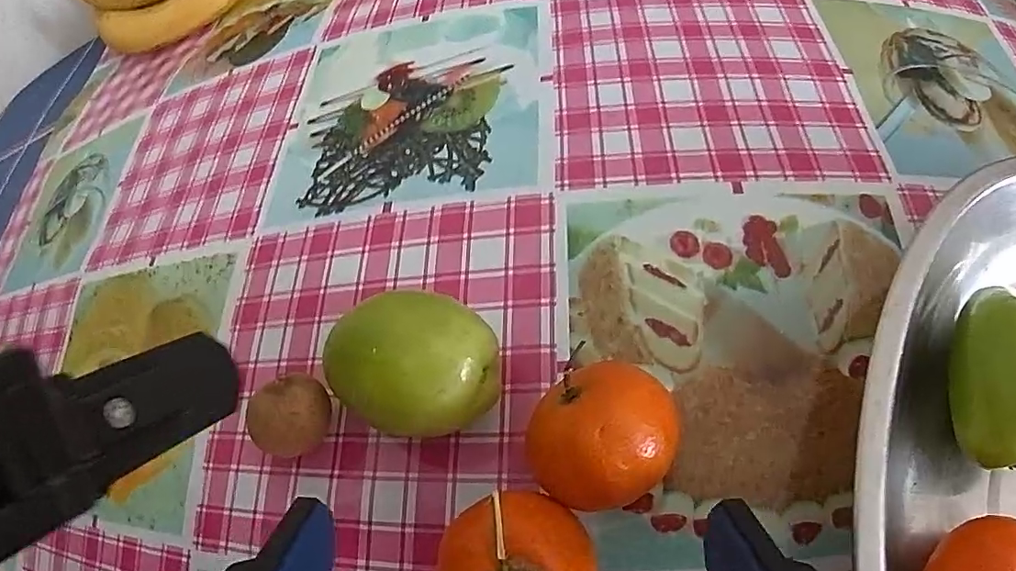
Q1. Tracing a straight line with your finger from the tangerine seen at (607, 428) toward the green fruit seen at (413, 361), do you move left or right?
A1. left

Q2. With the camera turned upside down around its lens axis, which side of the green fruit seen at (413, 361) would the tangerine seen at (607, 428) be on, right or left?
A2. left

